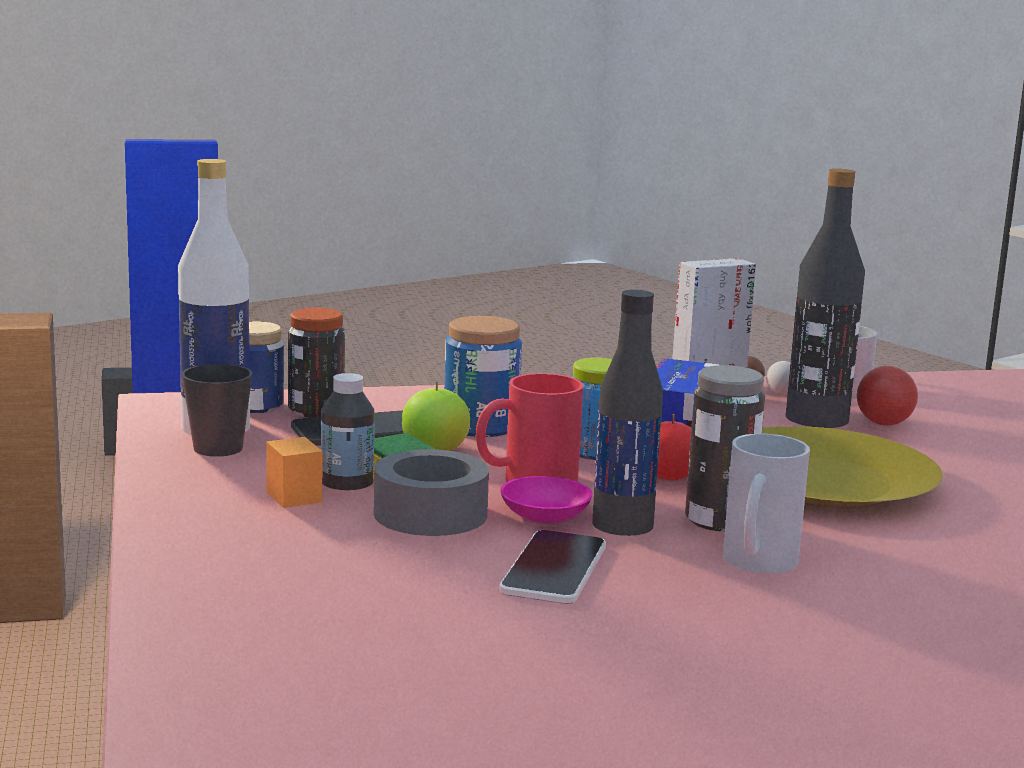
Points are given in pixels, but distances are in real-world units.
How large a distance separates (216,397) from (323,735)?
0.601m

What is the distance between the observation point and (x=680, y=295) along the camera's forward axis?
1.850 metres

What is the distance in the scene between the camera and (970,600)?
1.343 meters

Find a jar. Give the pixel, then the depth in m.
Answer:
(714,435), 1.447 m

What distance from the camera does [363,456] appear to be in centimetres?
154.1

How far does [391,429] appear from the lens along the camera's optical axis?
171.2cm

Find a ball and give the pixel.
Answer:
[779,377]

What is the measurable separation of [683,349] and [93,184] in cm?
368.9

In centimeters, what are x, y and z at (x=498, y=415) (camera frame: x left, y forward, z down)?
(1.5, 171.6, 3.6)

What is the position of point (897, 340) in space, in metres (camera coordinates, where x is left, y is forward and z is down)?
(-1.362, 5.377, -0.154)

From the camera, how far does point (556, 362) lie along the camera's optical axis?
4.976 m

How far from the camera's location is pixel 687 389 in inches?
65.25

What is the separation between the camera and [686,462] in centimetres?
158.4

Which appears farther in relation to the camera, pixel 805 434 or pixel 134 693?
pixel 805 434

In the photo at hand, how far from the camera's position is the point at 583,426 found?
1653mm

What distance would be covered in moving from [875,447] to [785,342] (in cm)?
370.4

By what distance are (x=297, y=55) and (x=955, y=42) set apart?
2.278 meters

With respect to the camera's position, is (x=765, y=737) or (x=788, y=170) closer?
(x=765, y=737)
